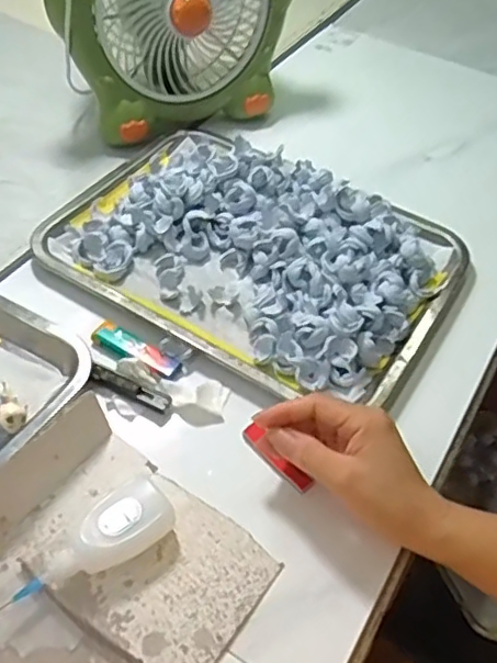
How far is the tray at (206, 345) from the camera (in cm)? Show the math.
Opposite edges: (78, 193), (418, 362)
Physical size ≈ 34.8 cm
Apparent size = √((418 − 78)² + (362 − 193)²) = 380 px
Focal length ≈ 640 px
Depth = focal length × physical size / apparent size = 640 × 34.8 / 380 = 58.6 cm
